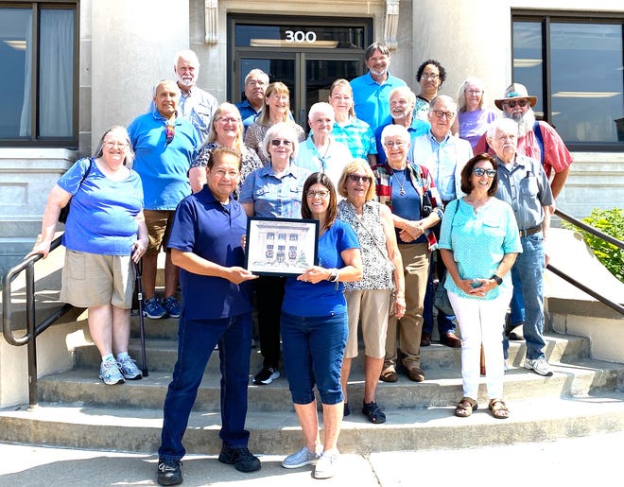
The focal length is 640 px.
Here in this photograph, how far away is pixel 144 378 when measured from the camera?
5.10 metres

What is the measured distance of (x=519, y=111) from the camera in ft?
18.5

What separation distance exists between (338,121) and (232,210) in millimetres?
1780

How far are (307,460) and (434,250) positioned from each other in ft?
6.78

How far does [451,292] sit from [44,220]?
3.14 metres

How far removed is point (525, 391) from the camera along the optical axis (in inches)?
203

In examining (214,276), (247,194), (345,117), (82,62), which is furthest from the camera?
(82,62)

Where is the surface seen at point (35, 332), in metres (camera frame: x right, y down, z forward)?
(-2.09, 0.67, 4.86)

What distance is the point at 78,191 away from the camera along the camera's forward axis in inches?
191

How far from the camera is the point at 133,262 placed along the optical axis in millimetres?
5047

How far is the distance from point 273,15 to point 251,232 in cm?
624

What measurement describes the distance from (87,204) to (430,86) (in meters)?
3.54

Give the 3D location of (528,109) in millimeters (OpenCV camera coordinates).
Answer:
(1911, -1182, 5656)

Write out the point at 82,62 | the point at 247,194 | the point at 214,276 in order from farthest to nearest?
the point at 82,62 → the point at 247,194 → the point at 214,276

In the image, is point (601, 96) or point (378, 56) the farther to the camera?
point (601, 96)

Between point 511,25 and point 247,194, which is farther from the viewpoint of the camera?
point 511,25

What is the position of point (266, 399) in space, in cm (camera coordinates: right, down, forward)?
(-35, 119, 490)

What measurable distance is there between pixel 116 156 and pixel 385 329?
241cm

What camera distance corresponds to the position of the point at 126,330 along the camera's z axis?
5113mm

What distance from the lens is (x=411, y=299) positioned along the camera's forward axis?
16.5 ft

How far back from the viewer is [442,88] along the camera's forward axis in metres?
8.52

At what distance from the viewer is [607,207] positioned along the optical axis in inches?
364
